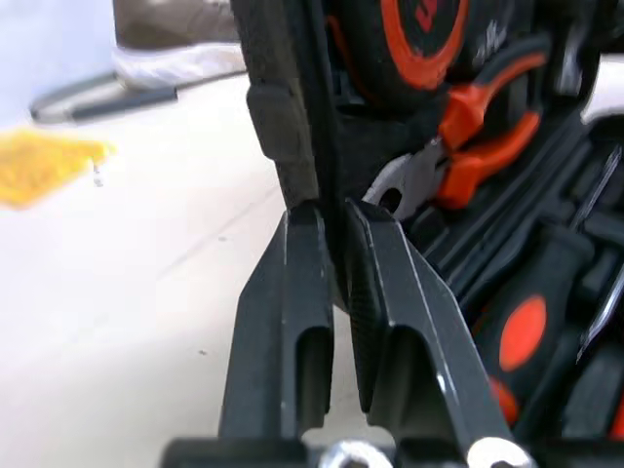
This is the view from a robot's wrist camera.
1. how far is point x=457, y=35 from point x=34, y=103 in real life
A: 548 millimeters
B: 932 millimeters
A
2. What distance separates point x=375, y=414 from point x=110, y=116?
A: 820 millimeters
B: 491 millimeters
B
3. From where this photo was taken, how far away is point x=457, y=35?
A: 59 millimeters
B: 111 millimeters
B
